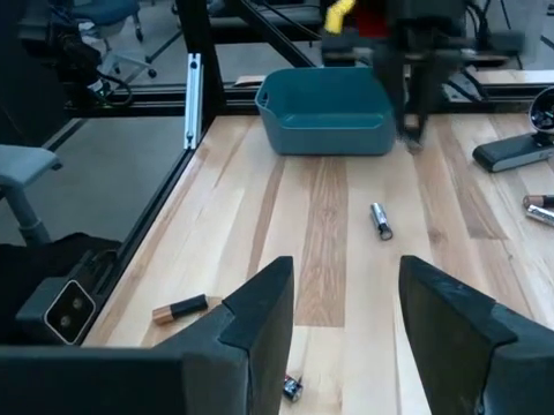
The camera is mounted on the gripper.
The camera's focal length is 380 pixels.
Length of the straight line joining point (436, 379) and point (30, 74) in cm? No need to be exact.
269
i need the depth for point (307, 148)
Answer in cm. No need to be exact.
52
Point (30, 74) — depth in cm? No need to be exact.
222
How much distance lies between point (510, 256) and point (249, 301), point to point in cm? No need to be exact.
37
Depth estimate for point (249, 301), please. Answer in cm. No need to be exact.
8
